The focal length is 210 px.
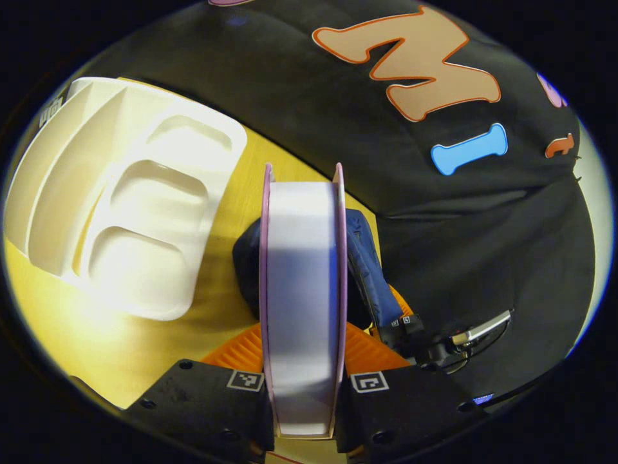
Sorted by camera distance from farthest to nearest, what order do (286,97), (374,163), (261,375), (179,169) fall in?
(374,163) > (286,97) > (179,169) > (261,375)

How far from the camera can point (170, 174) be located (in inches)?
6.22

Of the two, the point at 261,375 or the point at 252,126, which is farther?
the point at 252,126

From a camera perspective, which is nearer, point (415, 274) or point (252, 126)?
point (252, 126)

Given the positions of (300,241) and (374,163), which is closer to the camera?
(300,241)

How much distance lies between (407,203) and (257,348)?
754 mm

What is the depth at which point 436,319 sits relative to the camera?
29.88 inches

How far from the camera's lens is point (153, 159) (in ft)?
0.459

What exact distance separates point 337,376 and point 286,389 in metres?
0.026

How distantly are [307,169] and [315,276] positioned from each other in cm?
55.4

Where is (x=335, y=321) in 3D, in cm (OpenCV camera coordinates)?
(1.1, 4.3, 7.9)

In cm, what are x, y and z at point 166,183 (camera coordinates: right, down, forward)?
(-13.9, -5.5, 16.2)

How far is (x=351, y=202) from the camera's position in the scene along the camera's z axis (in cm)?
70.2

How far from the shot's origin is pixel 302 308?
0.265 ft

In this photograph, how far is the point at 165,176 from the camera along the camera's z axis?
6.20 inches

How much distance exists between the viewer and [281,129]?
0.443 m

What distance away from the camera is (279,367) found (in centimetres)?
7.3

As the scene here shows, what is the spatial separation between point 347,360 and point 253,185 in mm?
439

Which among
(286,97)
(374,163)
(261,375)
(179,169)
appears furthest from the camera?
(374,163)

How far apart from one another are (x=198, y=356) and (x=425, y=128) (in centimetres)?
69.2

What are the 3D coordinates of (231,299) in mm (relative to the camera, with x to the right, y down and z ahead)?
(-136, 134, 324)

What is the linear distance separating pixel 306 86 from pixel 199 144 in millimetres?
277

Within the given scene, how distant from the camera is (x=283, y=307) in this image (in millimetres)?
81
